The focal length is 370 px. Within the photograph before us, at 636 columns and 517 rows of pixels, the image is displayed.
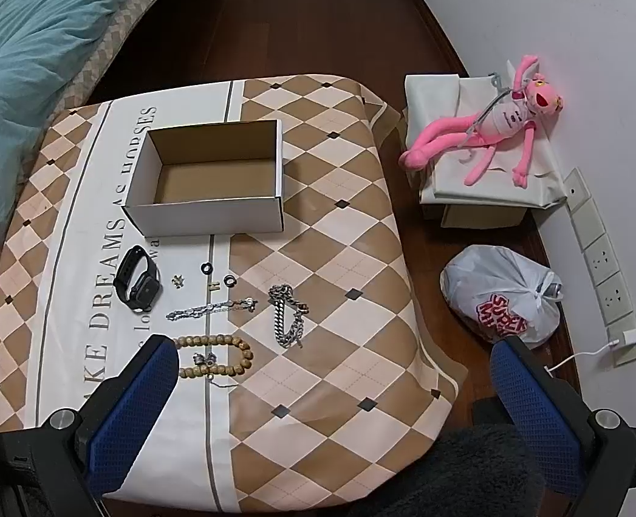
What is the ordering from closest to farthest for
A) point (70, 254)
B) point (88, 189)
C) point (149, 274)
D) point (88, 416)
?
point (88, 416) → point (149, 274) → point (70, 254) → point (88, 189)

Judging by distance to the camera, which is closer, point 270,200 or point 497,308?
point 270,200

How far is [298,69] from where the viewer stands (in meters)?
1.268

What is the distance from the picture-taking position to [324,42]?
1.357 metres

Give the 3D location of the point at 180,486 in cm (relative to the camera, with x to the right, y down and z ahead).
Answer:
(-14.2, 23.6, 31.5)

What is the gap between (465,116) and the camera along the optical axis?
906mm

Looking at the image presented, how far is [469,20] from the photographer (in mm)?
1054

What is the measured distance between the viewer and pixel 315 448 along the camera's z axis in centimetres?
33.1

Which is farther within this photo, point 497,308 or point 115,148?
point 497,308

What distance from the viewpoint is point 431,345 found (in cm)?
46.3

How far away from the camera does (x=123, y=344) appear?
1.228ft

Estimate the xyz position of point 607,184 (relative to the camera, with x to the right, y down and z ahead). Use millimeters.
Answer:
(586, -138, 583)

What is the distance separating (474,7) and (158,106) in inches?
43.30

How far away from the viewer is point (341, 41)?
136.4cm

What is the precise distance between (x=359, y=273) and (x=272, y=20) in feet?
4.990

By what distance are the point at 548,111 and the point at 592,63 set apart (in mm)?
165

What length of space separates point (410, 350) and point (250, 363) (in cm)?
16.5
